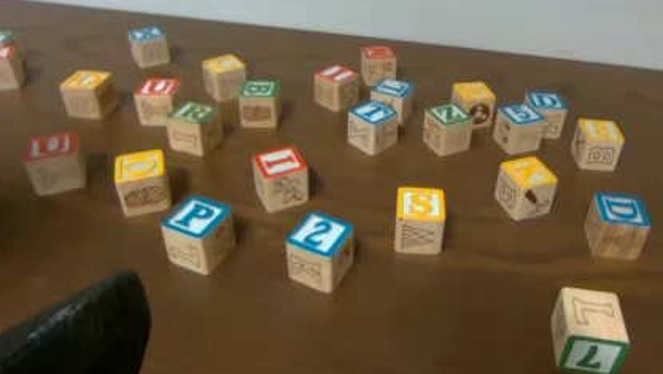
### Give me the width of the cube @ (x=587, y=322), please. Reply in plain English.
36 mm, roughly.

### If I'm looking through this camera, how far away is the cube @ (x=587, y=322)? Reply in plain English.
Somewhere near 258 mm.

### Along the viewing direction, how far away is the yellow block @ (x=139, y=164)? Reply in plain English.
It's 340 mm away.

